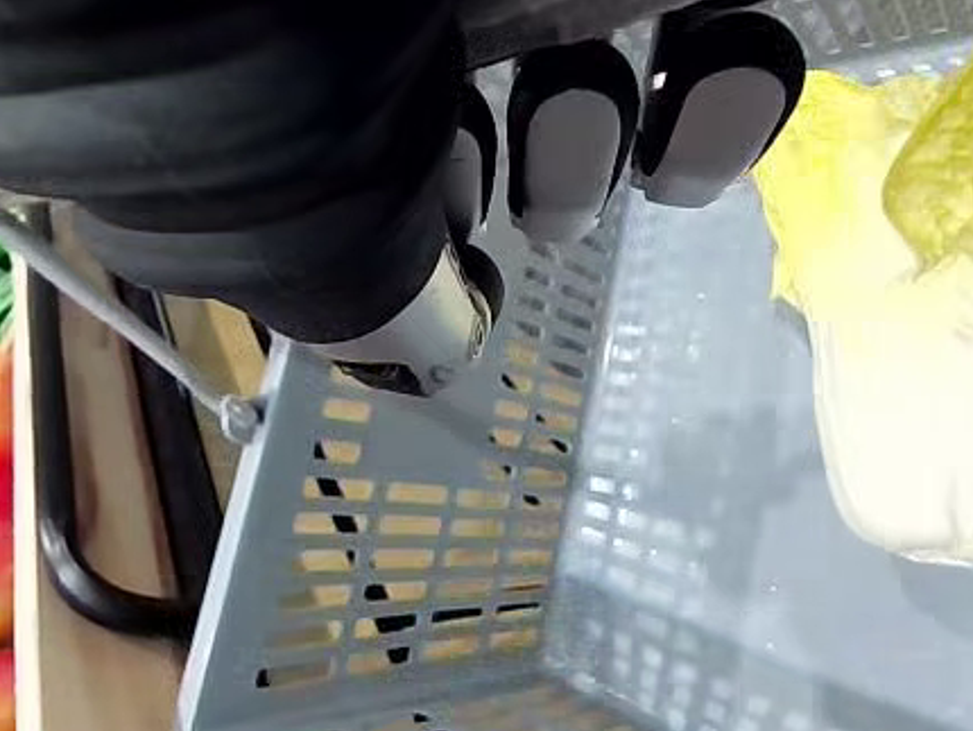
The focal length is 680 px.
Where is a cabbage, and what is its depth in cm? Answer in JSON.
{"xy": [926, 200], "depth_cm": 24.2}
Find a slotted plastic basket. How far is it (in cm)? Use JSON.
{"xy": [564, 591], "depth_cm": 34.4}
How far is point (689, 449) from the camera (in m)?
0.324
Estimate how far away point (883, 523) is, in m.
0.234
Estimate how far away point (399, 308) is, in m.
0.101
